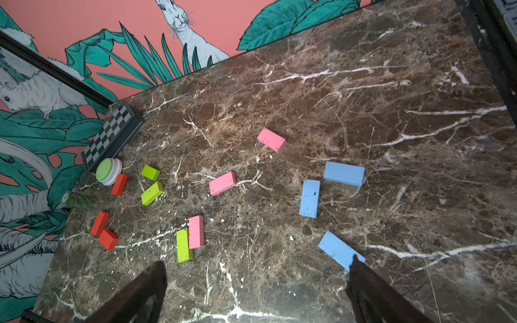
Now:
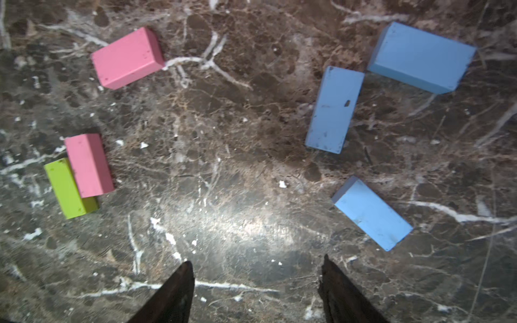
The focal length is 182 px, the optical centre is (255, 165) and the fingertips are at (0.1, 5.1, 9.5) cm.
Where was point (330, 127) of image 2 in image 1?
[309, 204]
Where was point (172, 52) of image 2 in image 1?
[240, 178]
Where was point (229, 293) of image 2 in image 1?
[262, 322]
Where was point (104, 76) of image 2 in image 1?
[212, 190]
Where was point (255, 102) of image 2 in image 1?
[275, 196]
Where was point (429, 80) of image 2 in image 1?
[349, 181]
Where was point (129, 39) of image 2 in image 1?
[224, 175]
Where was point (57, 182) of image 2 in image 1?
[180, 240]
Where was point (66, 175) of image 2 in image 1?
[185, 236]
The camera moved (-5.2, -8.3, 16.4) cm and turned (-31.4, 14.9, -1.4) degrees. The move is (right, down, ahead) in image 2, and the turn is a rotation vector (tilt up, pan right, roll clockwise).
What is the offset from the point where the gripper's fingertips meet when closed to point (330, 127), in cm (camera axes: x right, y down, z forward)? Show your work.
Match in image 1: (309, 204)
Lens distortion: small
With the camera's turn undone = (309, 204) rotated by (31.4, -14.9, 1.4) degrees = (260, 102)
Disparity in x = 260 - 330 = -70 px
Pixels from centre = 260 - 255 = 5 px
Depth = (focal length × move right - pixels from centre × move ahead) / disparity = (182 × (-5.2) - 5 × 16.4) / (-70) = (-946.4 - 82) / (-70) = -1028.4 / (-70) = 14.7 cm
Right of the camera ≈ 6.0 cm
Down from the camera ≈ -2.9 cm
From the fingertips = (right, down, depth) - fingertips = (6.0, -2.9, 14.7) - (0.1, 5.1, 9.5) = (5.9, -8.0, 5.2) cm
Would the fingertips close on that exact spot? no
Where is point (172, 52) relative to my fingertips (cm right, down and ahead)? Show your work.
Match in image 1: (240, 178)
Lens distortion: small, but non-square pixels can throw off triangulation
Estimated depth ≈ 17.0 cm
Right of the camera ≈ -7.8 cm
Down from the camera ≈ -9.9 cm
From the fingertips = (right, down, depth) - fingertips = (-7.8, -9.9, 17.0) - (0.1, 5.1, 9.5) = (-7.9, -15.0, 7.5) cm
Would the fingertips close on that exact spot? no
